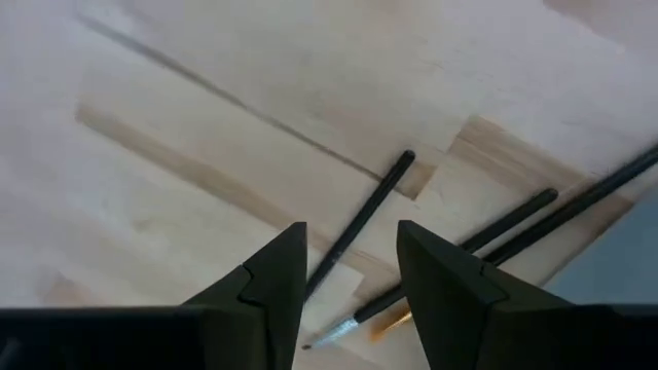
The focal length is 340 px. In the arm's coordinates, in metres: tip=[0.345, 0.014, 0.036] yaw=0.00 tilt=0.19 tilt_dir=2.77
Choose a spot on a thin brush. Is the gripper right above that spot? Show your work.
Thin brush: at (355, 228)
Spot straight below the gripper: (369, 201)
Gap right in the image ≈ -0.006 m
Gap up in the image ≈ -0.014 m
Image right, in the arm's axes = (cos(yaw), sin(yaw)) = (cos(0.00), sin(0.00)) = (1.000, 0.000)
Image up, in the arm's axes = (-sin(yaw), cos(yaw)) = (0.000, 1.000)
Move = gap right · image right + gap up · image up = -0.006 · (1.000, 0.000) + (-0.014) · (0.000, 1.000) = (-0.006, -0.014) m
Target = tip + move = (0.345, 0.014) + (-0.006, -0.014) = (0.339, 0.000) m
Length of the move = √((-0.006)² + (-0.014)²) = 0.015 m
Lined up (within 0.02 m)? 0.015 < 0.02, so yes
